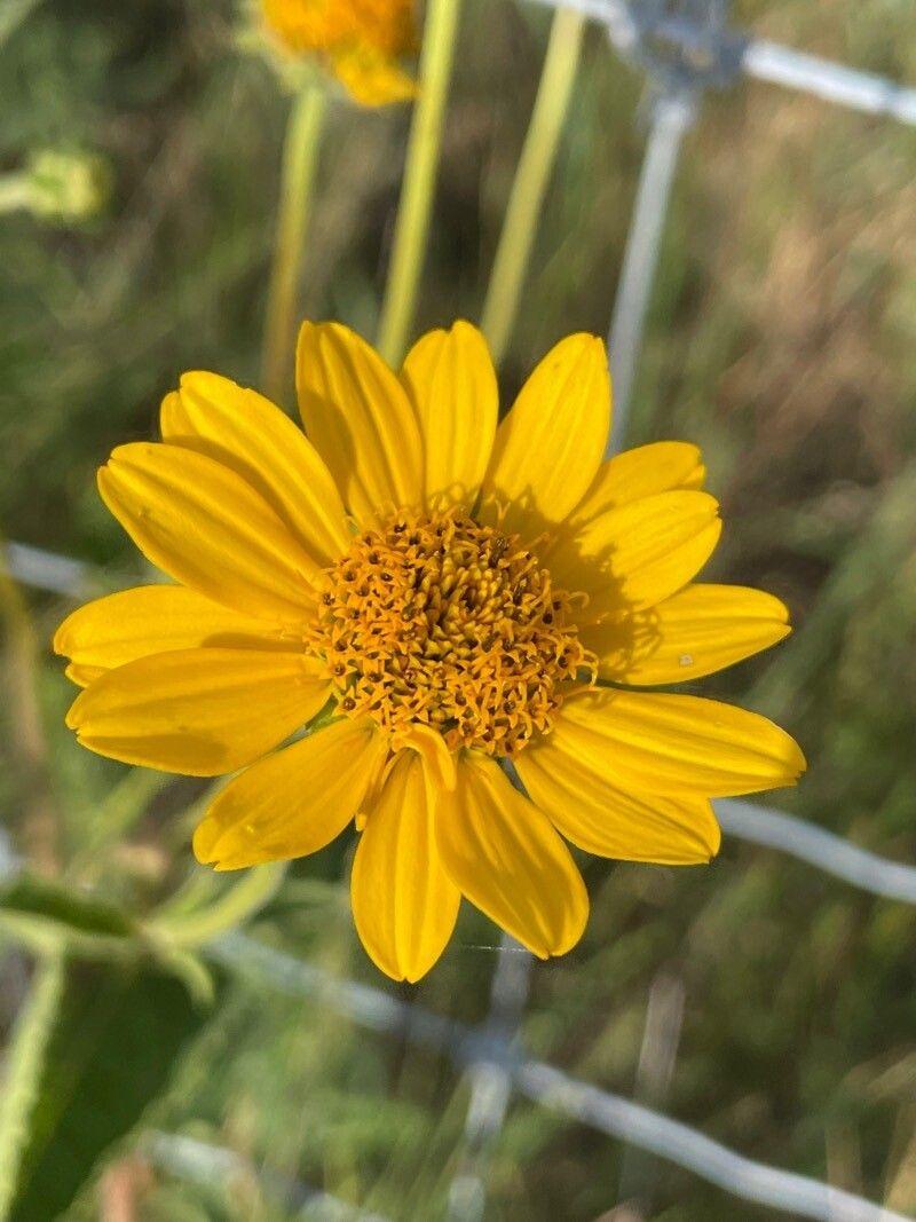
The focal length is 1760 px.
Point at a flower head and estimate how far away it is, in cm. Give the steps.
Location: (427, 635)
Edges: (104, 494), (800, 769)
Size in the image = sqrt((800 - 104)^2 + (769 - 494)^2) = 748 px
Physical size ≈ 5.2 cm
Depth = focal length * physical size / size in the image = 1760 * 5.2 / 748 = 12.2 cm
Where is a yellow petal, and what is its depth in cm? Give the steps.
Location: (199, 708)
Edges: (70, 725), (329, 691)
Size in the image = sqrt((329 - 70)^2 + (725 - 691)^2) = 261 px
Physical size ≈ 1.7 cm
Depth = focal length * physical size / size in the image = 1760 * 1.7 / 261 = 11.5 cm
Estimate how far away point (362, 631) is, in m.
0.122
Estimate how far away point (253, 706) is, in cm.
11.7
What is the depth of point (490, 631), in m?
0.123
